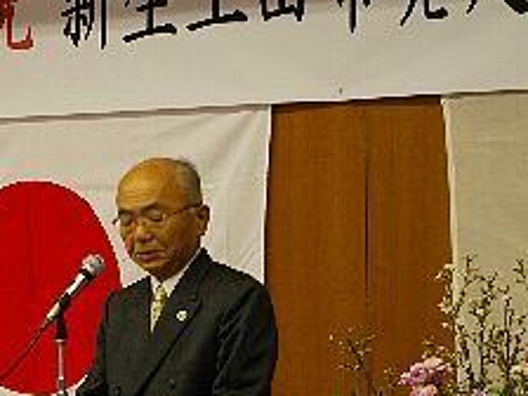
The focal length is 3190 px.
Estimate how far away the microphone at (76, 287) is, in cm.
635.7
